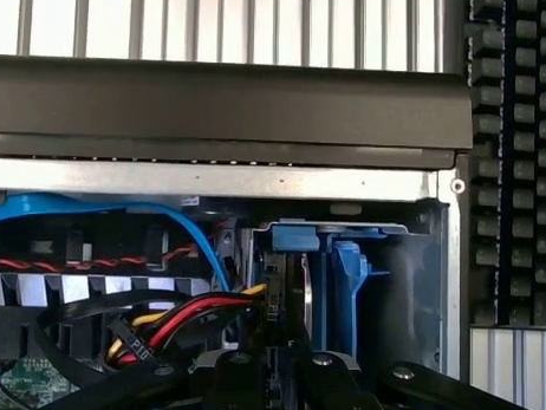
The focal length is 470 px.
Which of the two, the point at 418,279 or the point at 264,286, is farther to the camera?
the point at 418,279

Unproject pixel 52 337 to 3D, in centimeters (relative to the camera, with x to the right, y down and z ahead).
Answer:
(-10.8, 6.5, 21.9)

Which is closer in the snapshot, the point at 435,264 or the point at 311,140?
the point at 311,140

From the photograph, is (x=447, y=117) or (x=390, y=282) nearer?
(x=447, y=117)

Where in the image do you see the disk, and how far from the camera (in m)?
(291, 288), 0.179 m

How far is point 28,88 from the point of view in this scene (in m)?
0.148

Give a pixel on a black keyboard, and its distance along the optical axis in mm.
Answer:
(543, 112), 324 mm

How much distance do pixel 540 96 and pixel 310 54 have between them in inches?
6.20

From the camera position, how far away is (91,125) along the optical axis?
0.150m

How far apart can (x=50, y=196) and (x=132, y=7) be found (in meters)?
0.225

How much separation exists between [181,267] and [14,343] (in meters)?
0.089

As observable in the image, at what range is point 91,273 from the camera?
0.208 metres

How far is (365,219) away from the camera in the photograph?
0.179 metres

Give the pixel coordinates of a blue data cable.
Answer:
(92,208)

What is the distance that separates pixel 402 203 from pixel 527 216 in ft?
0.631

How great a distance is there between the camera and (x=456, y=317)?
167 millimetres

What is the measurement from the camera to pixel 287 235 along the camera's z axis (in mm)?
172

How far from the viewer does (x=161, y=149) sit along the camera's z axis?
152 mm

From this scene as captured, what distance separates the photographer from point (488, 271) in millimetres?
318

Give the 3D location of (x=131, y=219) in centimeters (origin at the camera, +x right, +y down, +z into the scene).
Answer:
(-6.7, 0.7, 21.5)
